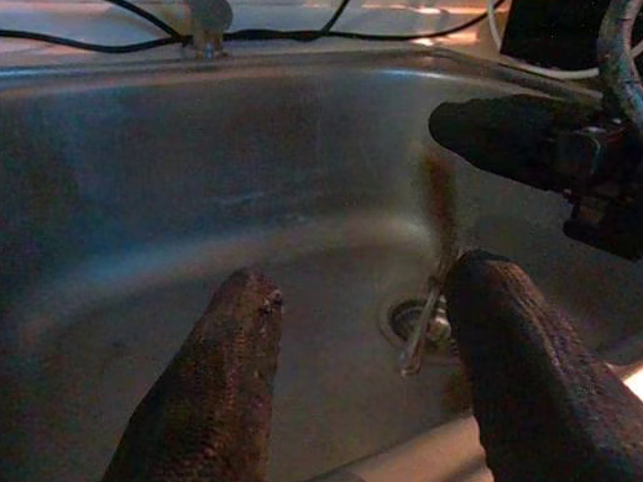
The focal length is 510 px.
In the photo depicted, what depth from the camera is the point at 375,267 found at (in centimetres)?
51.6

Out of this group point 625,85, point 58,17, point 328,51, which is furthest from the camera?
point 328,51

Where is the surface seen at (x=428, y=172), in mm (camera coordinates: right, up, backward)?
(113, 72, -523)

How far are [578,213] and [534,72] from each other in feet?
1.19

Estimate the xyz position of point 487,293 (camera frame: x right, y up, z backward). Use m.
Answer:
(0.028, -0.009, -0.083)

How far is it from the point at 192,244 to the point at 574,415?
436 millimetres

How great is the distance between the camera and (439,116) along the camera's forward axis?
0.25 metres

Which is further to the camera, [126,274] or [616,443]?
[126,274]

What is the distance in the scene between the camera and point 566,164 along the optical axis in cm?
18.4

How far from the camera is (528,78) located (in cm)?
47.6

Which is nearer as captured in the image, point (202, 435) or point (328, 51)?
point (202, 435)

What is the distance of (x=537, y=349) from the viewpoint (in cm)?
6.8

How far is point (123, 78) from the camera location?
38.8 centimetres

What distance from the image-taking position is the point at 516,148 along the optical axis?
0.680 ft

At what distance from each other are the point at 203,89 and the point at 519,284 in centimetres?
38.8

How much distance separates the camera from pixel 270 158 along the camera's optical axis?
0.48 meters

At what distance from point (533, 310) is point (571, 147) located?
12.8 centimetres

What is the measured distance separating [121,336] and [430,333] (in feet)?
0.86

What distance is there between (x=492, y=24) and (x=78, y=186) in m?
0.47

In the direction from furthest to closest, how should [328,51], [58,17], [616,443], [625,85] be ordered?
[328,51]
[58,17]
[625,85]
[616,443]

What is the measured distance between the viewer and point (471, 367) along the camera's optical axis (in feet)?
0.28

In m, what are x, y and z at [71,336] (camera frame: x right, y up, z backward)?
(-0.193, -0.074, -0.379)
